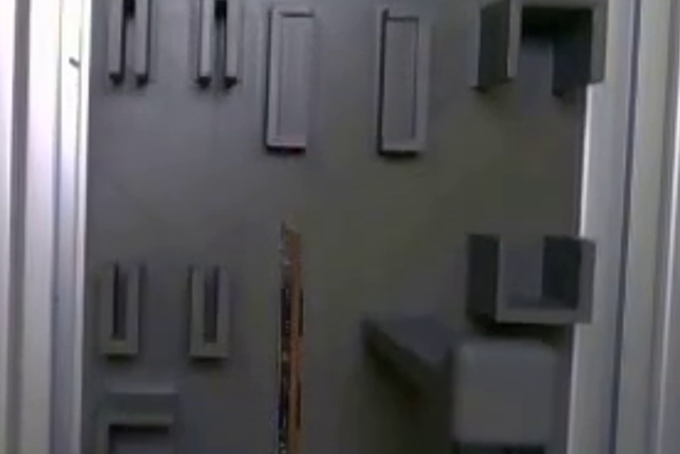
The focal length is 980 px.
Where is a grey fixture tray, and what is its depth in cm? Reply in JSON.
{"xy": [395, 114], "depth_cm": 39.8}
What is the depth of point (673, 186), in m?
0.417
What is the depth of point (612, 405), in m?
0.422
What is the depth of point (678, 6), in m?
0.413
